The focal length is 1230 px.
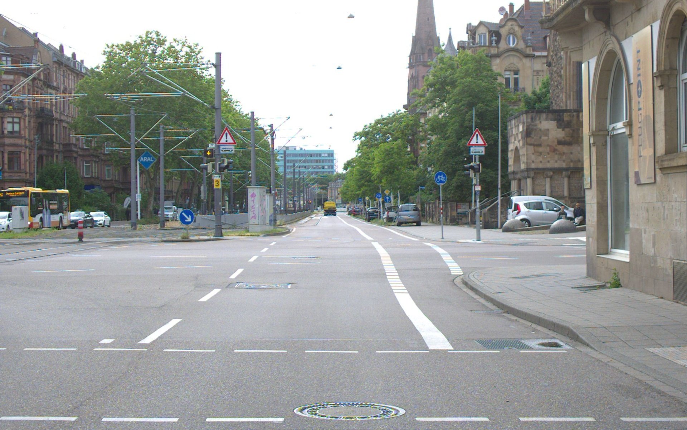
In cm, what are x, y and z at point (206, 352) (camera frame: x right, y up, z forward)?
(-135, -140, 1226)

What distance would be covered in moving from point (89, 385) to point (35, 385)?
1.42ft

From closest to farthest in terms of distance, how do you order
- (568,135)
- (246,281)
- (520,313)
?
(520,313) → (246,281) → (568,135)

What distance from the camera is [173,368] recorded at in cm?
1092

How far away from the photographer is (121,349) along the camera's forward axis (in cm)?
1226

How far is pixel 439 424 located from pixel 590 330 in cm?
575

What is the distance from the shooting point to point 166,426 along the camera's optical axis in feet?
26.5

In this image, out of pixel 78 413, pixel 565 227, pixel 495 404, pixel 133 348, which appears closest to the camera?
pixel 78 413

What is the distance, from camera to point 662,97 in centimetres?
1721

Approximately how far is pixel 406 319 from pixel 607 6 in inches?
259

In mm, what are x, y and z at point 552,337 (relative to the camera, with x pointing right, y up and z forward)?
(2418, -1430, 13997)

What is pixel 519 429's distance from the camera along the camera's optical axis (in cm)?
815

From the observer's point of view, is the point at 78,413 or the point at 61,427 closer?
the point at 61,427

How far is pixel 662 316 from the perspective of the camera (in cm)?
1495

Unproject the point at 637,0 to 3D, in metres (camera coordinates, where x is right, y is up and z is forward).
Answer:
(4.29, 3.03, 17.79)

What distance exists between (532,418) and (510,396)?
97 centimetres

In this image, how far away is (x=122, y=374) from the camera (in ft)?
34.5

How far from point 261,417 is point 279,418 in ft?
0.43

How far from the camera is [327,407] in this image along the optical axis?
885 centimetres

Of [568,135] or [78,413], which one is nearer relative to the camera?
[78,413]

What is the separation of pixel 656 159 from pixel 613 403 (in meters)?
9.01

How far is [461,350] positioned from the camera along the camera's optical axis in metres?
12.5

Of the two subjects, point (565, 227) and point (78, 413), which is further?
point (565, 227)
